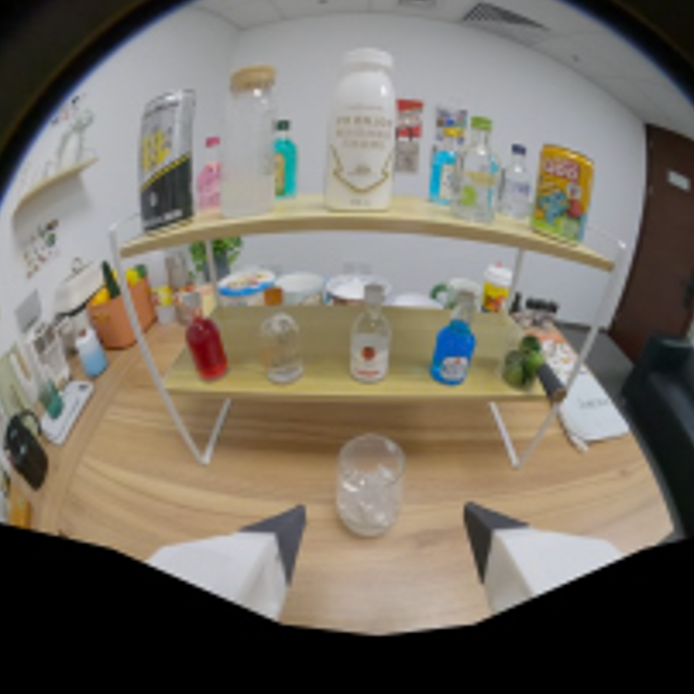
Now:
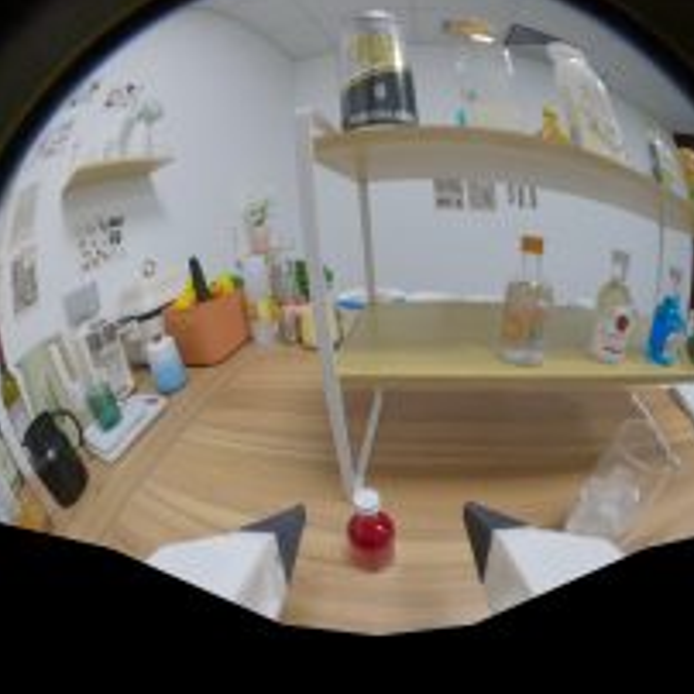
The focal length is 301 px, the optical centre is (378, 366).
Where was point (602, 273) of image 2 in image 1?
hidden
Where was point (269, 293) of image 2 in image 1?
[166, 281]
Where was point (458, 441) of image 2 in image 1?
[288, 418]
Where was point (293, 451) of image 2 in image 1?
[173, 425]
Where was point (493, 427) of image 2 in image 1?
[321, 407]
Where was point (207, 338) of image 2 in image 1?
[120, 327]
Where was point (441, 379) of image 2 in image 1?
[221, 392]
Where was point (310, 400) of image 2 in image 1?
hidden
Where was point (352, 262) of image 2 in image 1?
hidden
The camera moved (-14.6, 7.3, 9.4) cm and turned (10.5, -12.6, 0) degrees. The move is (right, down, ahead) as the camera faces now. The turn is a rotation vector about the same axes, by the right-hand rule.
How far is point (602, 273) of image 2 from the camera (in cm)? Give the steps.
In image 1: hidden, so can't triangulate
Depth by eye ≈ 168.1 cm
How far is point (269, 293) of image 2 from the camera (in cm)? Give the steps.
In image 1: (166, 281)
Lens distortion: too large to triangulate
Depth by eye ≈ 65.8 cm
